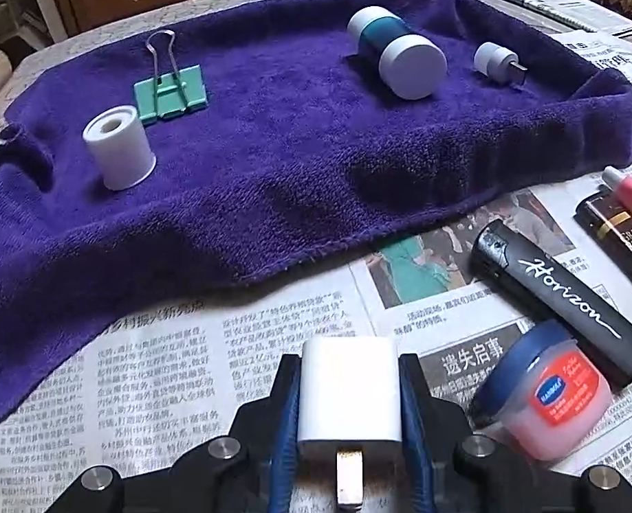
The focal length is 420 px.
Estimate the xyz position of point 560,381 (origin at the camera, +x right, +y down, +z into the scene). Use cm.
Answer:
(6.8, 3.5, 10.0)

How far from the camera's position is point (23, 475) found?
0.11 metres

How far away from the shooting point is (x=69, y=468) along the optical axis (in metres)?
0.11

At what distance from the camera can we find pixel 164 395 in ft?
0.42

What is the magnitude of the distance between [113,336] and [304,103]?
0.16 meters

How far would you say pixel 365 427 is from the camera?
91 millimetres

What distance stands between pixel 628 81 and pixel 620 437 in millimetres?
193

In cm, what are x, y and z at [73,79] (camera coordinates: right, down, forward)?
(-17.2, -12.4, 24.4)

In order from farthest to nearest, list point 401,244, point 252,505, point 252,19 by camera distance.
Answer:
point 252,19, point 401,244, point 252,505

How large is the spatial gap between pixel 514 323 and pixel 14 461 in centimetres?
18.7

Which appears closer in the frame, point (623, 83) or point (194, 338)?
point (194, 338)

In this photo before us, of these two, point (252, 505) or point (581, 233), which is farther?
point (581, 233)

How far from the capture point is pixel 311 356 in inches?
4.12

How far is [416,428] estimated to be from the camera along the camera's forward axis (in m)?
0.08

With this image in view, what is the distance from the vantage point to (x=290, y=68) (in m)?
0.26

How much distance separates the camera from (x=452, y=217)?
168mm

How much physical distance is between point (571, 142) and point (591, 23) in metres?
0.35

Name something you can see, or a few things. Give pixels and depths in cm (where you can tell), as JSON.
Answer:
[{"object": "newspaper-covered table", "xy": [149, 470]}, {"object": "green metal binder clip", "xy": [170, 96], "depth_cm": 22.6}, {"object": "white-capped teal cylindrical bottle", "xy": [390, 48], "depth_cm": 20.3}, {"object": "white plastic USB charger block", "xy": [349, 395], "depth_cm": 9.7}]
